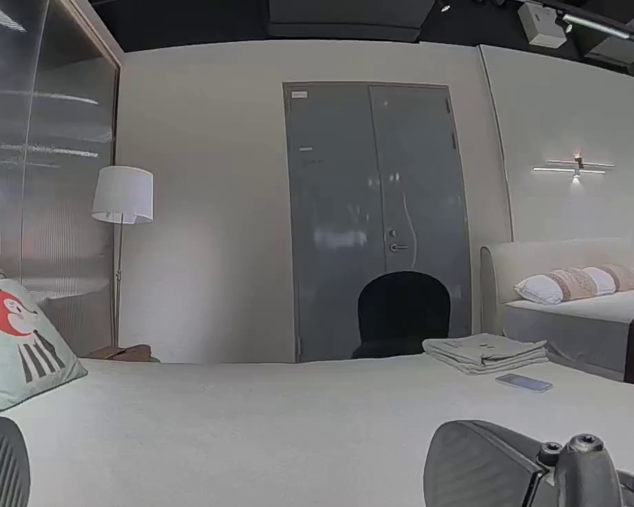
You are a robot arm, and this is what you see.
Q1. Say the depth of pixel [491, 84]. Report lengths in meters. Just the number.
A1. 3.21

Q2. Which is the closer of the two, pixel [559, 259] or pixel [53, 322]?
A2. pixel [53, 322]

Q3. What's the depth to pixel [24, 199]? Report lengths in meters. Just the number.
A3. 1.52

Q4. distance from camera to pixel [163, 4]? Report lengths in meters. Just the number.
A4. 2.91

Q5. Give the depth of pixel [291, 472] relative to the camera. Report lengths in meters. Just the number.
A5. 0.54

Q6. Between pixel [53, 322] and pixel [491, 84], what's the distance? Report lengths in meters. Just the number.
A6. 3.87

